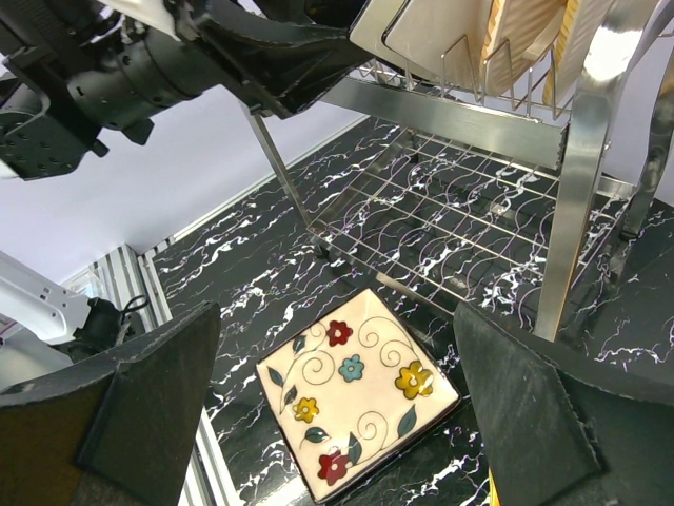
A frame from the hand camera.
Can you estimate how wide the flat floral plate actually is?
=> 20.8cm, roughly.
